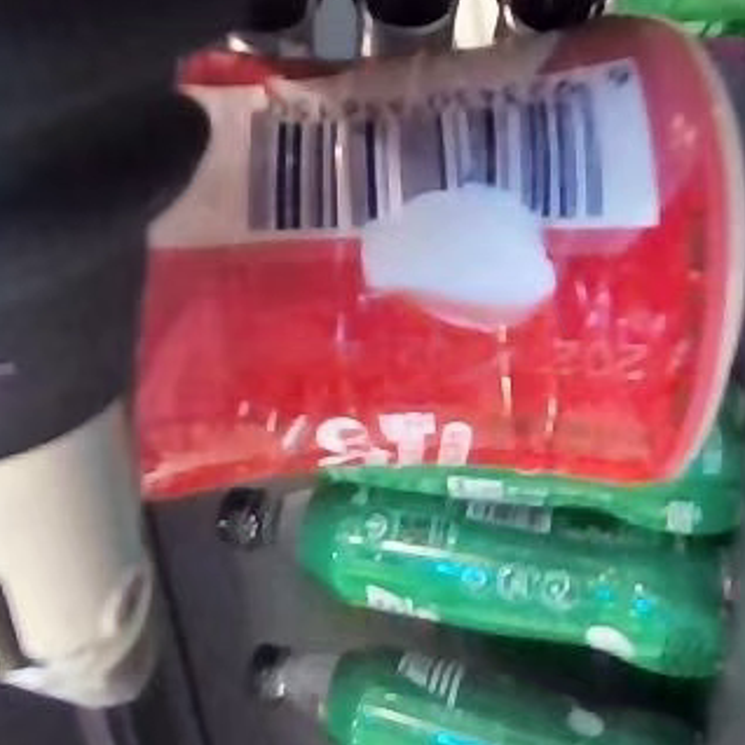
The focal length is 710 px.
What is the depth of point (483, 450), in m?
0.096
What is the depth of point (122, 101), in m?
0.054
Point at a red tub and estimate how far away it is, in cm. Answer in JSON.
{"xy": [455, 289], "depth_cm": 9.0}
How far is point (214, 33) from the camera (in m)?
0.058
